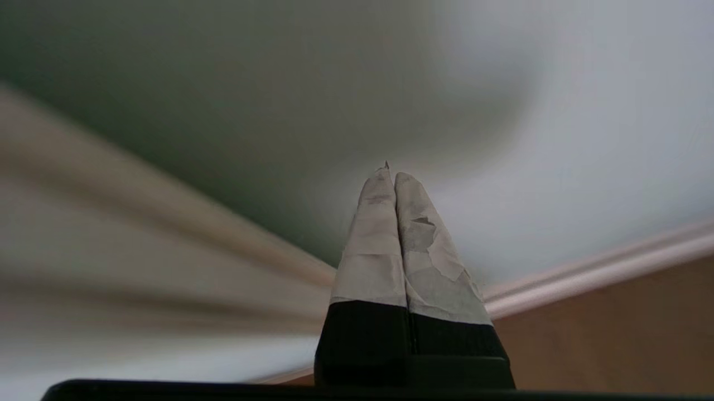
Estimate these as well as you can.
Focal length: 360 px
Between the pale rail at 602,273 and the surface at 649,337, the distance is 15cm.
As the crow flies, the surface at 559,322 to the surface at 525,333 is 7cm.
The range from the camera to the surface at 525,333 is 72cm.
Going straight from the surface at 685,309 to the surface at 571,335 covers 21cm.
The range from the camera to the surface at 574,284 is 66cm.
The camera depth at the surface at 685,309 is 66cm.
The z-distance from the camera to the pale rail at 602,273 is 66cm.
